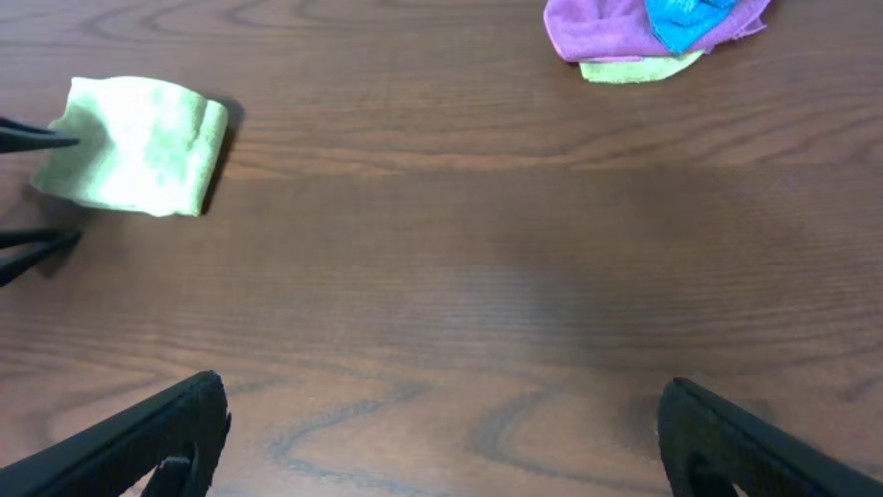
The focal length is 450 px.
Would the hand remain short of the purple cloth seen at (599,29) following a 700 millimeters forward move along its axis?
no

Would the hand remain short of the blue cloth seen at (685,20) following a 260 millimeters forward move along its axis?
yes

Is the purple cloth seen at (599,29) on the left or right of the gripper as seen in the photo?
right

Where's the blue cloth seen at (685,20) relative to the claw, left or right?
right

Gripper-frame vertical error to the blue cloth seen at (685,20)? Answer in mm.
up by 89 millimeters

On the wrist camera, does the arm need to shift up or down to be pointed dead at the purple cloth seen at (599,29)?
up

